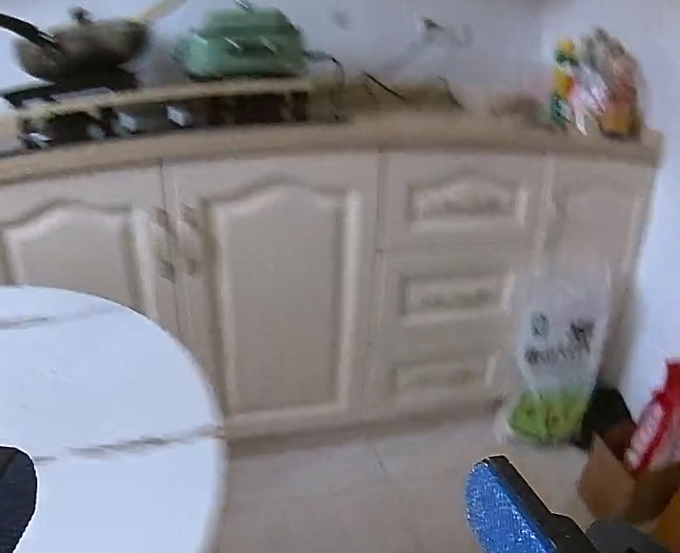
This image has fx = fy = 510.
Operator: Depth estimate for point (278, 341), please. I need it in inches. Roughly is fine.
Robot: Roughly 45 in.
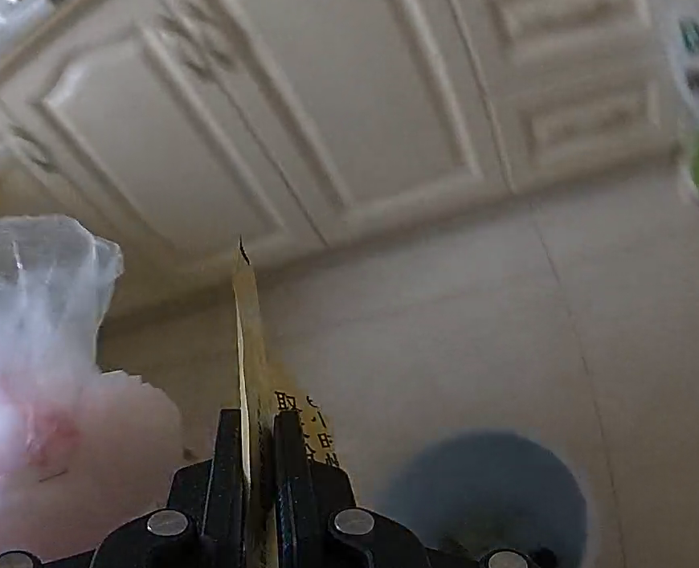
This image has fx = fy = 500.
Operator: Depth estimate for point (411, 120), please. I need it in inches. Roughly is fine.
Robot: Roughly 32 in.
